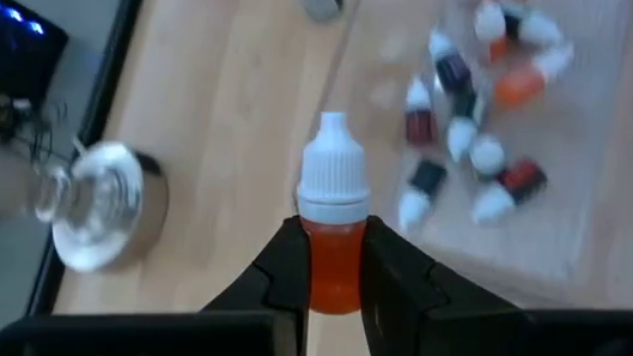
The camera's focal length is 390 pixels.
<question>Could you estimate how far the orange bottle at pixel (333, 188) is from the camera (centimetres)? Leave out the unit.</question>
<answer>9.6</answer>
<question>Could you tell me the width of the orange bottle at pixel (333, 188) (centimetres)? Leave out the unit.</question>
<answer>1.8</answer>
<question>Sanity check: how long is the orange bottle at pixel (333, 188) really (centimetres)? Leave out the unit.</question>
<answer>5.2</answer>
